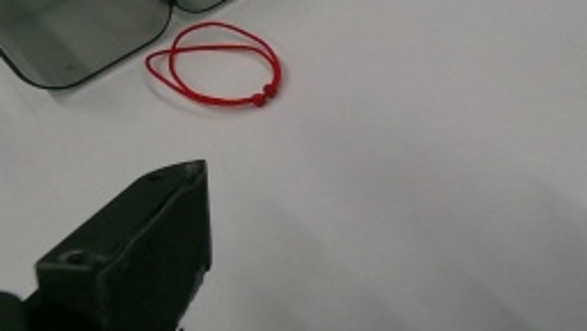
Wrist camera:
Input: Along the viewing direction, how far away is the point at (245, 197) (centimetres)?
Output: 15.3 centimetres or so.
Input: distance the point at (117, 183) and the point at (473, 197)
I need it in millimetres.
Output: Somewhere around 110 millimetres.
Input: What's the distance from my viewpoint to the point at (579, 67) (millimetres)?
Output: Roughly 162 millimetres from the viewpoint.
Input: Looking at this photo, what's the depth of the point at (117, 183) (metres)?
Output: Roughly 0.165 metres.
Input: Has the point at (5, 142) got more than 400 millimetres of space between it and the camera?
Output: Nope
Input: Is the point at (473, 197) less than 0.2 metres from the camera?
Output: Yep
